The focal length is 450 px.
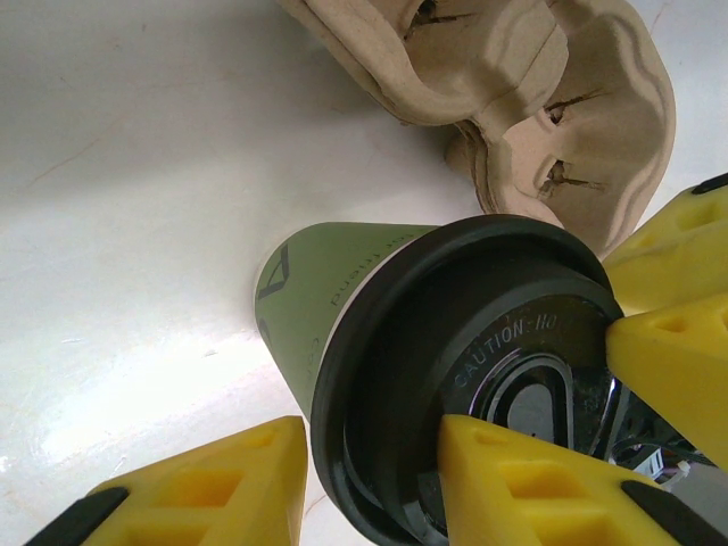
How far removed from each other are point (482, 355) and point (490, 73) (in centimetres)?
11.7

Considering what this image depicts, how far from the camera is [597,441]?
11.8cm

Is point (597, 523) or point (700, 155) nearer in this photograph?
point (597, 523)

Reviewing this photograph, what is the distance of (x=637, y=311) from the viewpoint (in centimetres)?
13.0

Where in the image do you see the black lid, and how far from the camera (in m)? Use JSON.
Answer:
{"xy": [489, 330], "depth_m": 0.091}

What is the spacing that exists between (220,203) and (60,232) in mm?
55

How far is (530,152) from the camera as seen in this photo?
0.763 ft

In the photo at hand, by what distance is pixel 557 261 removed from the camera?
112mm

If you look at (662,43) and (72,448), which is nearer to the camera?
(72,448)

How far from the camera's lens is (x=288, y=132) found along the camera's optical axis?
0.18 metres

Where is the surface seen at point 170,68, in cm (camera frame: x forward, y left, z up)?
(15.9, 7.0, 7.3)

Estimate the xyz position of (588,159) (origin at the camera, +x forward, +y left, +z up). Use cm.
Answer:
(23.5, -11.8, 6.0)

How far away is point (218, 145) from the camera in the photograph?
0.565 feet

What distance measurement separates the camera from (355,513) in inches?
3.74

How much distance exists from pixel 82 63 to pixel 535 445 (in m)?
0.17

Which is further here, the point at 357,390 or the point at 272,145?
the point at 272,145

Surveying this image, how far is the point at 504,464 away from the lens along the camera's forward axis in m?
0.07

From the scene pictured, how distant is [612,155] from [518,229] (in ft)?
0.54
